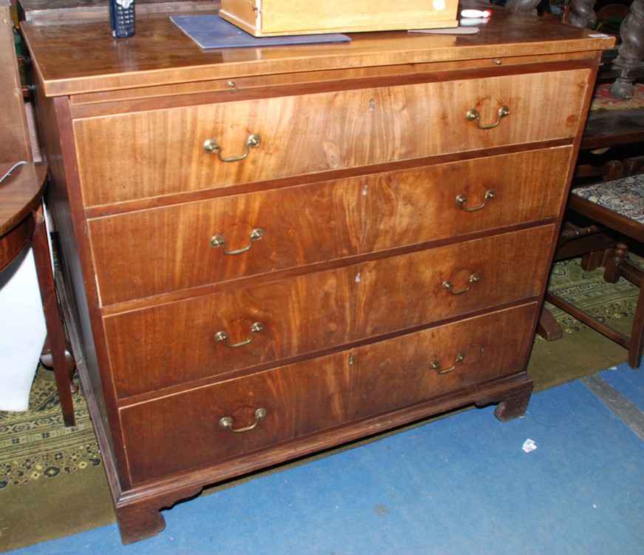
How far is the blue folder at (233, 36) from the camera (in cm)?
138.7
